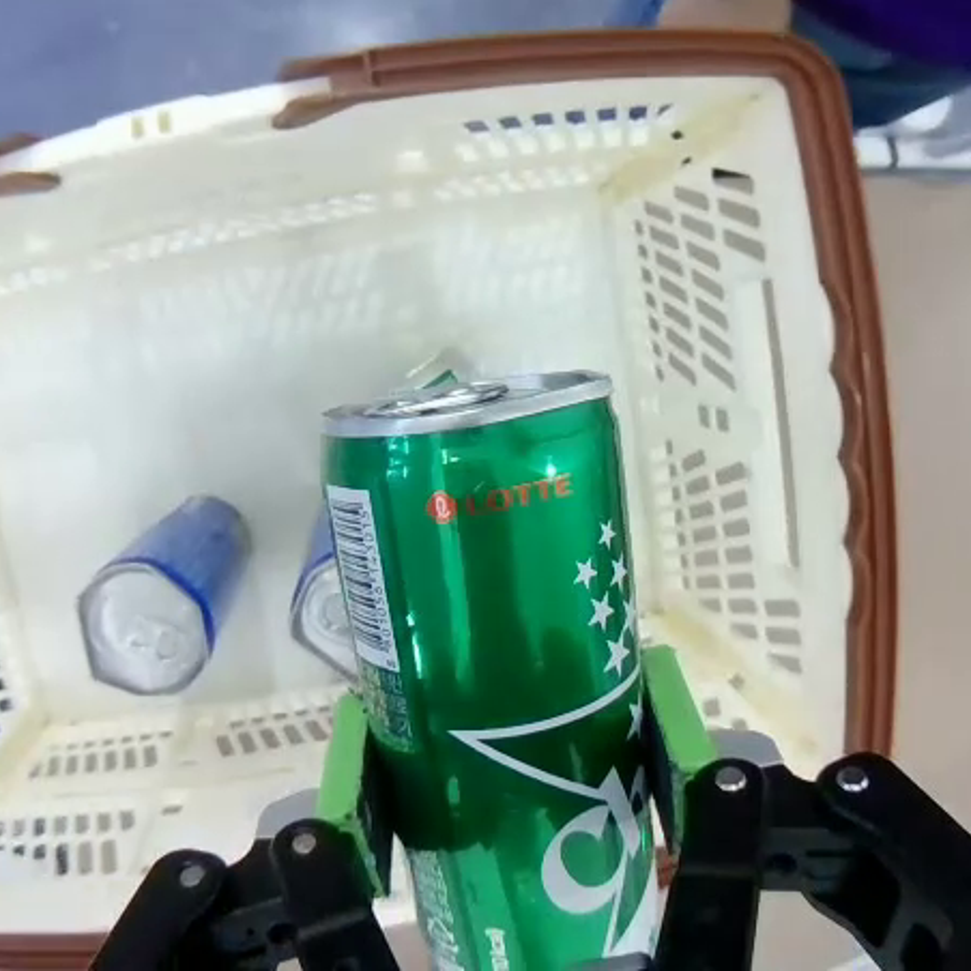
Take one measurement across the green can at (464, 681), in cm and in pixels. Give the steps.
Real size ≈ 4.4 cm
Opposite edges: (361, 694), (639, 661)
Size in the image = √((639 - 361)² + (694 - 661)²) = 280 px
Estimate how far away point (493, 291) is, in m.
0.387
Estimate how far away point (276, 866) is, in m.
0.096
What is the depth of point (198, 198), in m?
0.256
